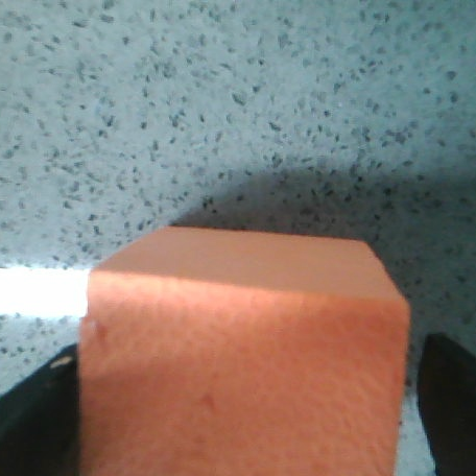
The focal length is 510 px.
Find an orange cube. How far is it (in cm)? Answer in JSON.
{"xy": [243, 364], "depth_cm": 9.4}
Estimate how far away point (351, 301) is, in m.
0.09
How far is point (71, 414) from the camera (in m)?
0.10
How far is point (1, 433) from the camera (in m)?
0.08
